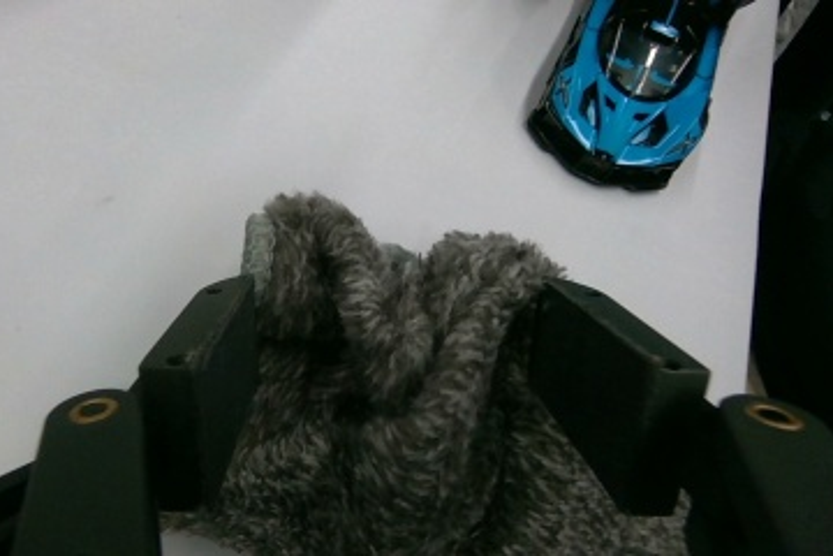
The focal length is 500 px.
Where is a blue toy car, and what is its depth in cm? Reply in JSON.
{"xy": [618, 116], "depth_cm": 21.1}
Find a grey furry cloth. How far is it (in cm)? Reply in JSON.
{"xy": [408, 457], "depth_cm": 9.8}
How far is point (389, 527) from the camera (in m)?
0.102
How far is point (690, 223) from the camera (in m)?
0.221
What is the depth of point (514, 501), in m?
0.106
